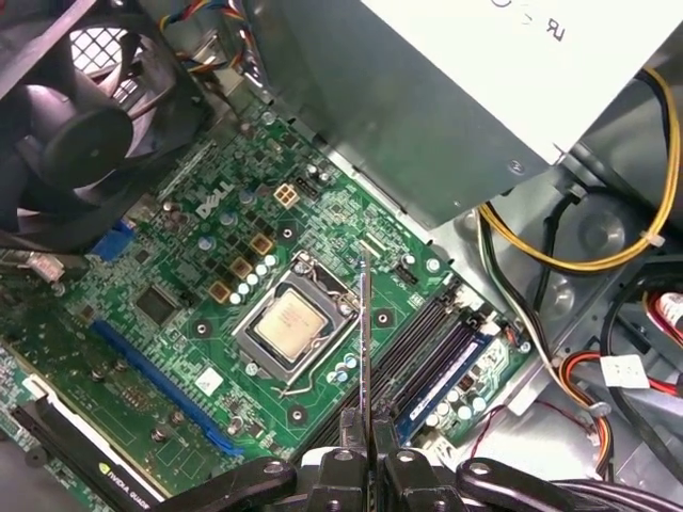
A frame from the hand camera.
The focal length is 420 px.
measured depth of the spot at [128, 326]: 0.25 metres
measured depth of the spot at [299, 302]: 0.24 metres
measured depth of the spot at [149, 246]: 0.25 metres
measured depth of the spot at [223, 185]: 0.25 metres
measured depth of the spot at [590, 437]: 0.26 metres
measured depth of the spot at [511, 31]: 0.11 metres
